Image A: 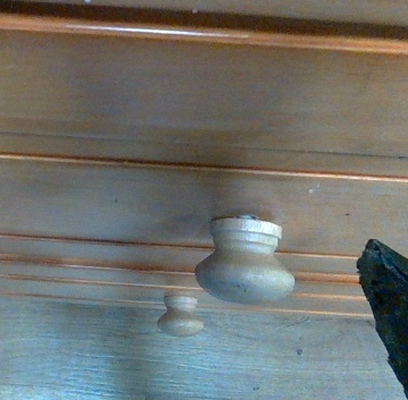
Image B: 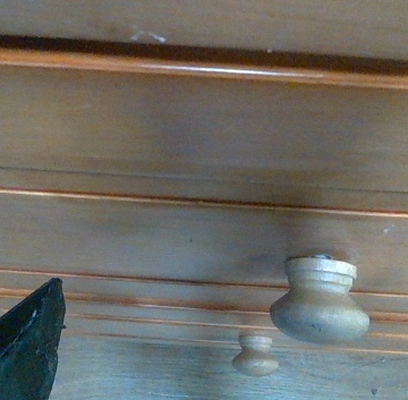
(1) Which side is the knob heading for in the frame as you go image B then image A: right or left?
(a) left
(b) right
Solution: (a)
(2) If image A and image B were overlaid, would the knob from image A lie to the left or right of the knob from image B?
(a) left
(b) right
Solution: (a)
